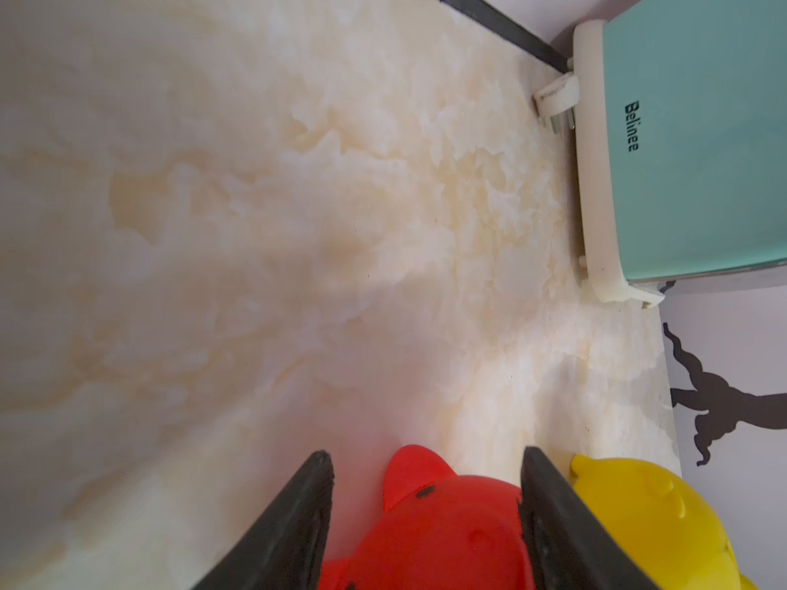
The mint-green toaster, left or right of the fingertips, and how much, in cm? Round it. Write numbers in words.
twenty-four centimetres right
Does the TCP fall short of the mint-green toaster after 10 centimetres along its heading? Write 1 for yes and 0 for no.
1
As seen by the hand camera, should the hand move up or down to line up on the mint-green toaster?
up
